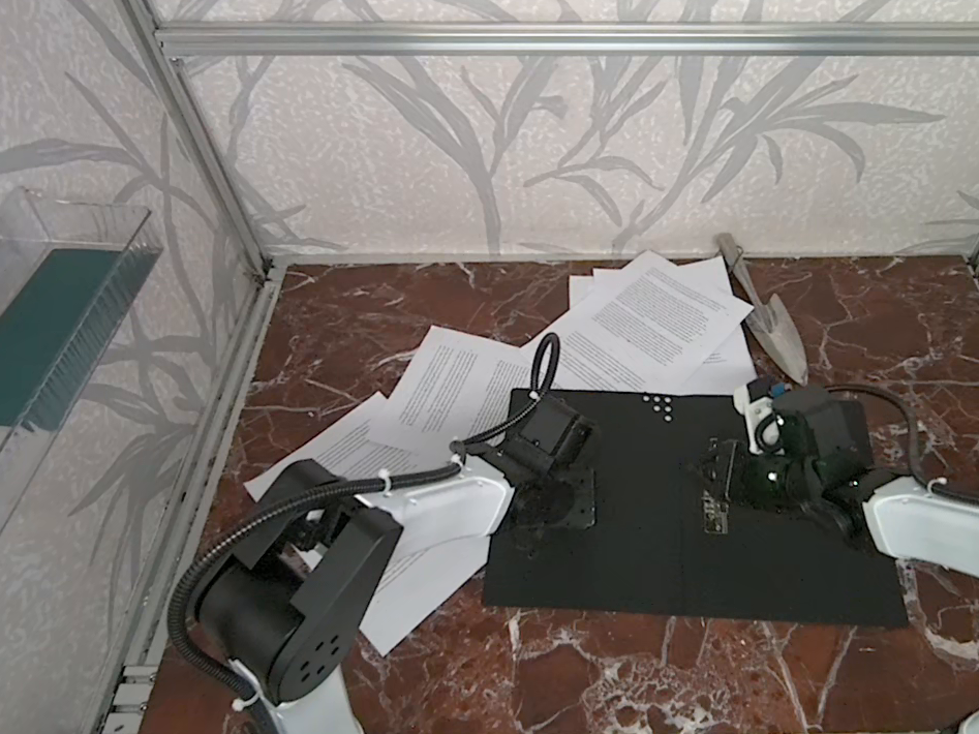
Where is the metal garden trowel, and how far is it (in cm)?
(768, 315), 116.1 cm
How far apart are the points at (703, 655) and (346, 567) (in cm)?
51.3
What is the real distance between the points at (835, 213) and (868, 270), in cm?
10.7
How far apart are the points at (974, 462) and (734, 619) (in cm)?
40.2
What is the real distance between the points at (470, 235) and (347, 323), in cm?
24.3
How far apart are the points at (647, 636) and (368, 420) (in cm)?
46.9
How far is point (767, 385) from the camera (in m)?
0.879
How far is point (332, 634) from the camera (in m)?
0.489
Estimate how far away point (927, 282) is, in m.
1.216
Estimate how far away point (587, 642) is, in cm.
86.1
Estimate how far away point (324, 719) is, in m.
0.584
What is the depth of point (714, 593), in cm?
89.2
